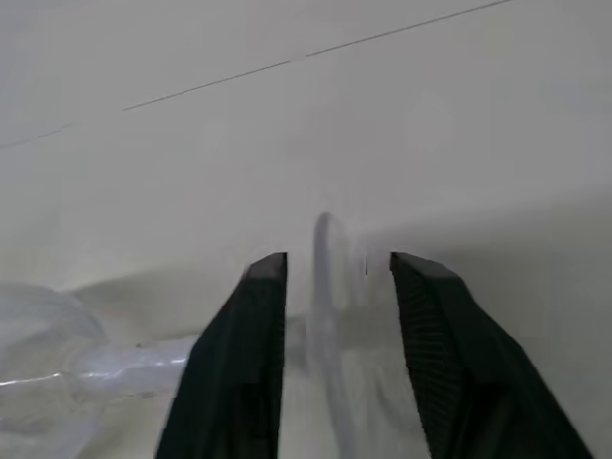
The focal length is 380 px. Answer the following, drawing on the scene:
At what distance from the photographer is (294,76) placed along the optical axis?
0.583 ft

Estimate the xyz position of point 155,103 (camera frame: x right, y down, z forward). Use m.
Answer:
(-0.076, -0.066, 0.198)

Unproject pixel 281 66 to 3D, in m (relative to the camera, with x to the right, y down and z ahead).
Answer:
(-0.009, -0.079, 0.183)

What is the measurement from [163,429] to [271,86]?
0.16m

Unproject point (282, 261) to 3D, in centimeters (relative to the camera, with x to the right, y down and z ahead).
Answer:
(-0.4, 0.8, 8.7)

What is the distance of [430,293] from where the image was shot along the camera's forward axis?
0.07 meters

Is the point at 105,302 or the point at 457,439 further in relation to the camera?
the point at 105,302

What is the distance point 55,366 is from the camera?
0.11 metres

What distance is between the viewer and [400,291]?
91 mm

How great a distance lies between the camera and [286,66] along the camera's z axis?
0.18 m

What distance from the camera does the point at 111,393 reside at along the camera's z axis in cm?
10.5

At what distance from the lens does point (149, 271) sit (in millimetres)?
146

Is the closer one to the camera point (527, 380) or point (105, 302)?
point (527, 380)

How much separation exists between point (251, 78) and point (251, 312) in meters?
0.15

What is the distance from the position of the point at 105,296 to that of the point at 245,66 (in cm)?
12.7

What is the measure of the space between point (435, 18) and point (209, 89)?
11.1 centimetres

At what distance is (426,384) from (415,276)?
0.02 m

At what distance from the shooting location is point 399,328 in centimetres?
8.5

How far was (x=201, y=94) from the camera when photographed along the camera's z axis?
0.19 m

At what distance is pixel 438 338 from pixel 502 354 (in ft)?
0.03
